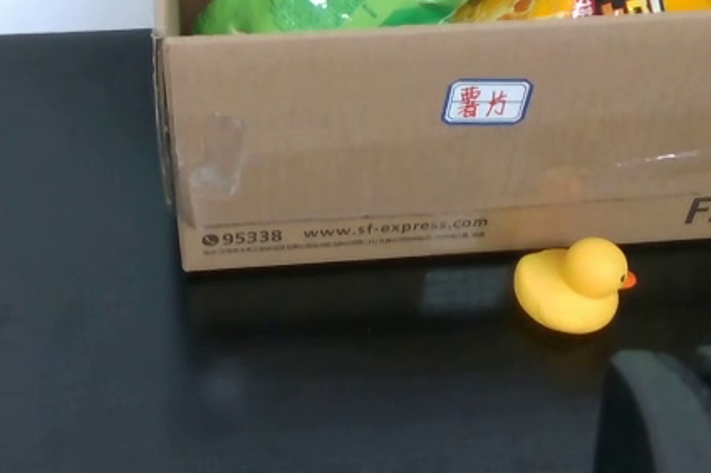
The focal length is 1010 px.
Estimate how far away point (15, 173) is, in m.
0.572
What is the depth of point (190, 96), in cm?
42.8
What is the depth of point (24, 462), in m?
0.441
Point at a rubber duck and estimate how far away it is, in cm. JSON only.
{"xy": [569, 289], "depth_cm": 49.3}
